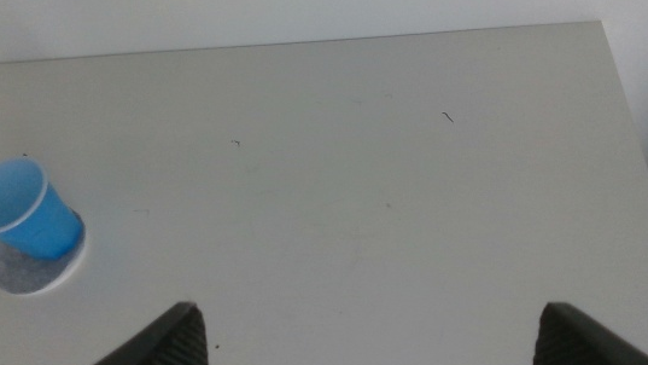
Find the cup. Give the pixel, then the depth in centimetres. (21, 210), 44.8 cm
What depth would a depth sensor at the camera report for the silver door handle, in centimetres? I don't see the silver door handle anywhere in the frame.
Work out how far pixel (403, 359) is from the camera's viewpoint. (in centimetres) Roughly 41.9 cm from the viewpoint.
